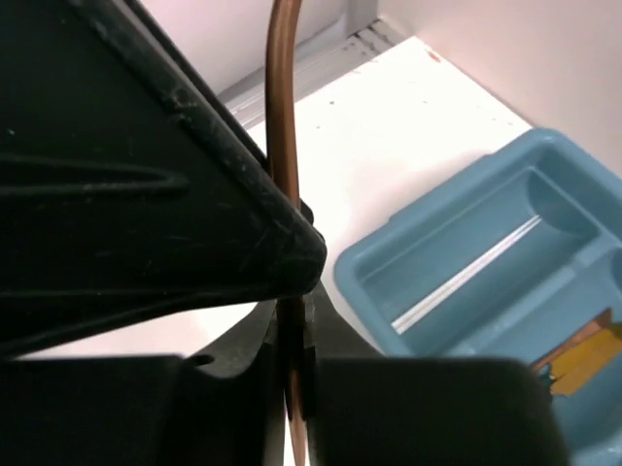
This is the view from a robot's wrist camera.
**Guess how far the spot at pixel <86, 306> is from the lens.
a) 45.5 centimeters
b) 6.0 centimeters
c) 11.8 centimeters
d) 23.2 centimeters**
b)

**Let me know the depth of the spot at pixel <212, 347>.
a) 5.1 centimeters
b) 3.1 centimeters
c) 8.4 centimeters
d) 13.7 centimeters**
c)

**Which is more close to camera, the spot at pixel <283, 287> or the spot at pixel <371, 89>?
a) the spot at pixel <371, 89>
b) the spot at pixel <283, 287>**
b)

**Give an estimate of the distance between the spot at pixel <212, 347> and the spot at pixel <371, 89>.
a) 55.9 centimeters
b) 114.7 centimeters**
a)

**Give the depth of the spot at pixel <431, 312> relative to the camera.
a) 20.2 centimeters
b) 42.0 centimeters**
b)

